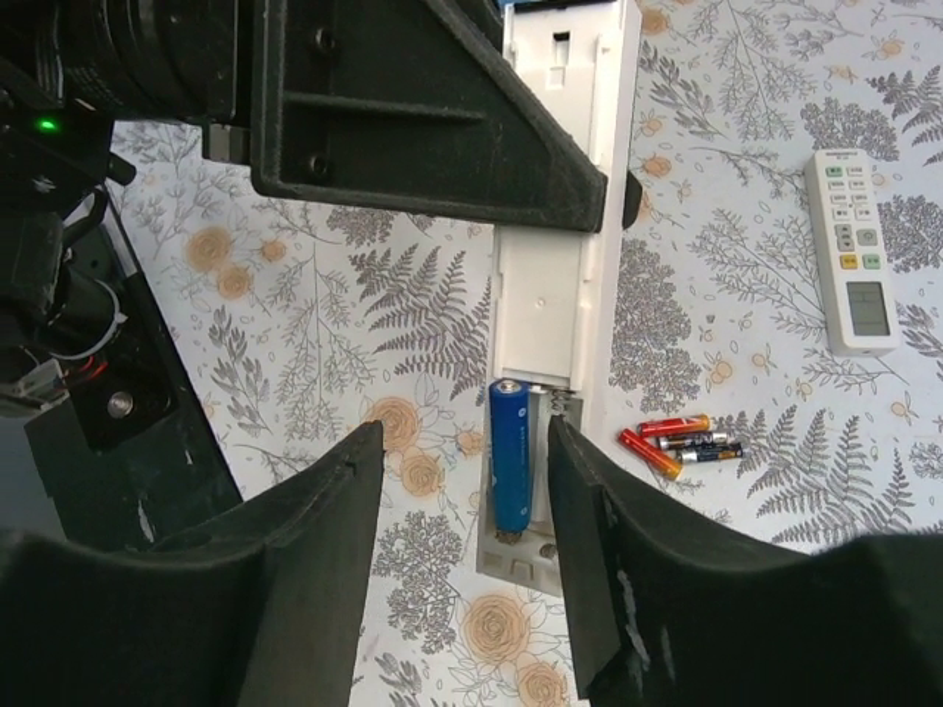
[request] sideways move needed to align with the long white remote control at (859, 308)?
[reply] I'd say 9.8 inches to the right.
